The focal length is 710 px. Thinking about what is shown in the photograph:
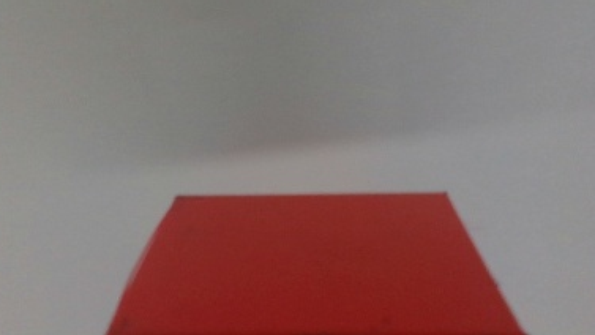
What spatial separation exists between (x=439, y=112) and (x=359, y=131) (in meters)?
0.020

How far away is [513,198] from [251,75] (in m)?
0.073

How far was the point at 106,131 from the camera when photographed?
17.9 centimetres

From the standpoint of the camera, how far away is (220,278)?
0.104 meters

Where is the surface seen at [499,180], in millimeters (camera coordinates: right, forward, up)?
(51, 181, -3)

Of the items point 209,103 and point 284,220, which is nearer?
point 284,220

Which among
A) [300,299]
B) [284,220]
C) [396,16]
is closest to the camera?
[300,299]

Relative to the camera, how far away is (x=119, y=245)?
0.604 ft

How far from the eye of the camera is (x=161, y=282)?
10.3 centimetres

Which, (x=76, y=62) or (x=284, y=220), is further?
(x=76, y=62)

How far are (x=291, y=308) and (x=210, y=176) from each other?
8.9cm

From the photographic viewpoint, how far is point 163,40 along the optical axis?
6.90 inches

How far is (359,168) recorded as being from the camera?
0.180 meters

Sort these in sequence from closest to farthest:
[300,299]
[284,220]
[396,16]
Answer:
[300,299] < [284,220] < [396,16]

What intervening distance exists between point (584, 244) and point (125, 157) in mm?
120

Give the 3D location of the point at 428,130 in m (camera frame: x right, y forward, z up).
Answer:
(0.032, 0.178, 0.009)

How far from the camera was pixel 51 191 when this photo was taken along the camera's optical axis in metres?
0.182

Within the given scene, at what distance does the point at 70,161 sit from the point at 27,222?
0.020m

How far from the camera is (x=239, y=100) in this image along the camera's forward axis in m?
0.177

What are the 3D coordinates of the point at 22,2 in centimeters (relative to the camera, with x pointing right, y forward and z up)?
(-6.6, 17.4, 4.0)

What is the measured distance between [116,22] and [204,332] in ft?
0.351

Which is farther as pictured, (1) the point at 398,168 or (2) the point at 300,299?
(1) the point at 398,168

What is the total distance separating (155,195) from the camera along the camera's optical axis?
18.2 cm
